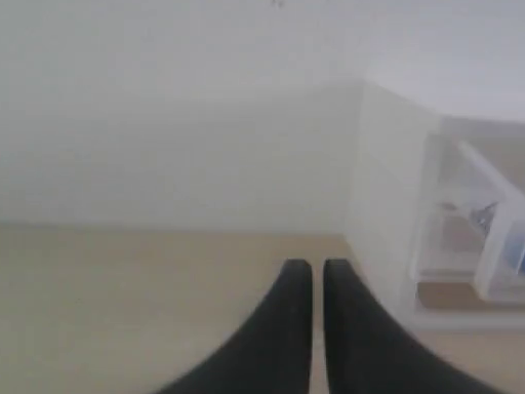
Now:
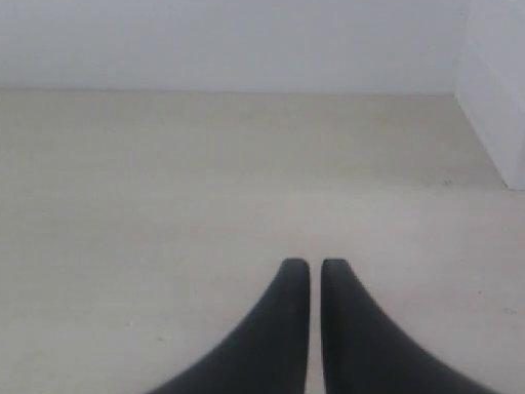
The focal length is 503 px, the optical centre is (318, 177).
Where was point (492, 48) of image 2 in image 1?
[374, 200]
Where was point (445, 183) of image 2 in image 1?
hidden
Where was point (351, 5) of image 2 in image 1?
[250, 153]
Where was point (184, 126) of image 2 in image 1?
[69, 264]
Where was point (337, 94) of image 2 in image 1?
[235, 232]
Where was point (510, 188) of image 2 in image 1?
hidden
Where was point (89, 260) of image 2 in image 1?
out of view
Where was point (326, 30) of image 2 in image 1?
[226, 173]
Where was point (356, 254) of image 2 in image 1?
out of view
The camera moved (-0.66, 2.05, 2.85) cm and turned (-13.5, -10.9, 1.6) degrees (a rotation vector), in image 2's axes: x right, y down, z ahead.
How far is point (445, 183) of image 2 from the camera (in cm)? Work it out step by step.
In image 1: hidden, so can't triangulate
Estimated depth ≈ 48.6 cm
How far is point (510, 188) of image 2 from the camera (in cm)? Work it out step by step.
In image 1: hidden, so can't triangulate
Estimated depth ≈ 48.0 cm
